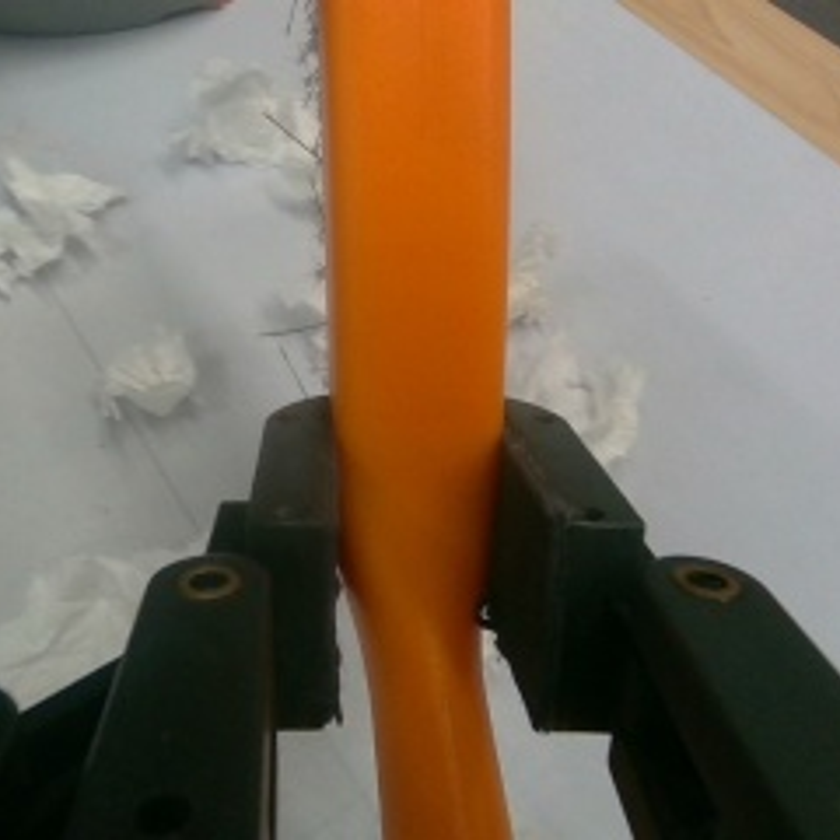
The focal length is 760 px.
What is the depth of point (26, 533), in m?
0.231
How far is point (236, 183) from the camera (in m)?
0.305
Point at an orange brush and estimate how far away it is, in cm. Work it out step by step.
Position in the image: (418, 264)
Opposite edges: (334, 420), (502, 420)
Apparent size = 502 - 334 = 168 px
True size ≈ 2.1 cm
Distance = focal length · true size / apparent size = 760 · 2.1 / 168 = 9.5 cm
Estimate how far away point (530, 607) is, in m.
0.082
